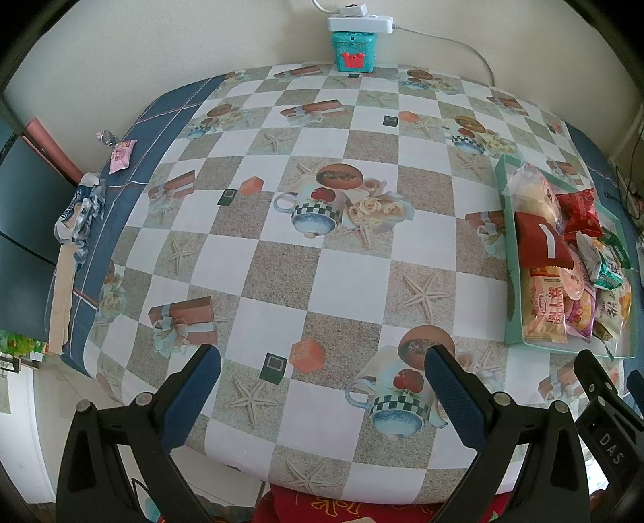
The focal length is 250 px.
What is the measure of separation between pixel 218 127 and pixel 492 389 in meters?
0.515

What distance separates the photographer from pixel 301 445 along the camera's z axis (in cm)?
17.4

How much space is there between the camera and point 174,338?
0.737 feet

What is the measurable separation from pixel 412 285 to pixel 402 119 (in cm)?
24.9

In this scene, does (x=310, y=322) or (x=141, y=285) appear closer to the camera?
(x=310, y=322)

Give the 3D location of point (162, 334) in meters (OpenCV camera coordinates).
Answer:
(-0.176, 0.064, 0.228)

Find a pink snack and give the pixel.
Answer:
(121, 155)

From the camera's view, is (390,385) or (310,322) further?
(310,322)

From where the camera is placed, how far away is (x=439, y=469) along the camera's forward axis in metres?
0.150

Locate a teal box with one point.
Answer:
(353,51)

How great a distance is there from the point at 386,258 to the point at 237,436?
218mm

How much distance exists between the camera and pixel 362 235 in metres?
0.238

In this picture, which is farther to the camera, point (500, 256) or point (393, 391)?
point (500, 256)

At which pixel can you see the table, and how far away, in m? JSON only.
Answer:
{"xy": [354, 282], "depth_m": 0.223}

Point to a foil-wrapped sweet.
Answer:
(106, 138)

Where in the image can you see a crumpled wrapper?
[81, 209]

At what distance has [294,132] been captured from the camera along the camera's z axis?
0.304 m

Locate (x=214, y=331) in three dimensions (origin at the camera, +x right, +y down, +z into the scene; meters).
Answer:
(-0.104, 0.055, 0.222)

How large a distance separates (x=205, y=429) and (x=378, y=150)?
36.6cm

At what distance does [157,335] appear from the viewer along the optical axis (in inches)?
8.96

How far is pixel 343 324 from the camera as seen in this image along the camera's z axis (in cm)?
21.1

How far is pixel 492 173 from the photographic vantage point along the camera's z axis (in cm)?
24.6
